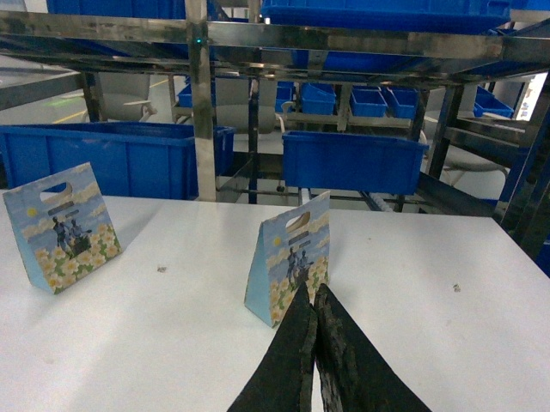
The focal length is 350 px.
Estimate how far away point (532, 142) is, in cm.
70.3
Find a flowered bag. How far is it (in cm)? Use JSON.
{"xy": [65, 236], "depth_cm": 49.3}
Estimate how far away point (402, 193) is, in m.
1.12
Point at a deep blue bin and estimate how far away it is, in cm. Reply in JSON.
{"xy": [323, 160], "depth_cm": 110.2}
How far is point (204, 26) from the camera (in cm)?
59.9
